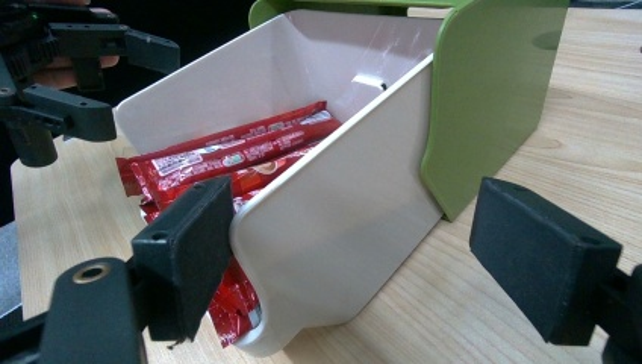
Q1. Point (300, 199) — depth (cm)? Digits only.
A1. 11.0

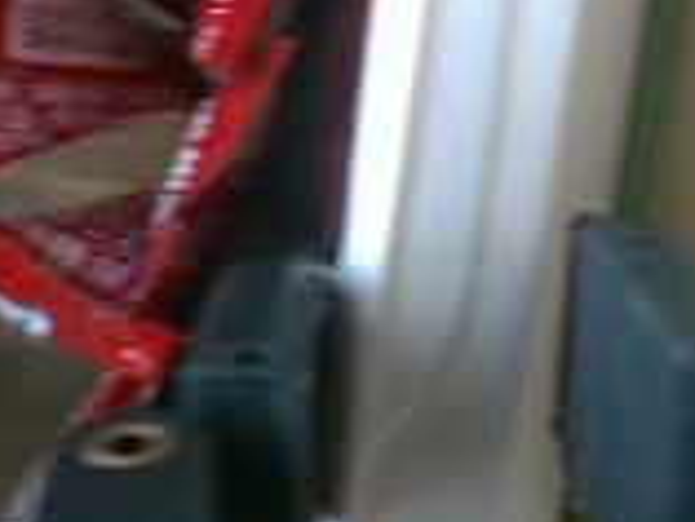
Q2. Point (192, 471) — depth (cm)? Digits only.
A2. 7.0

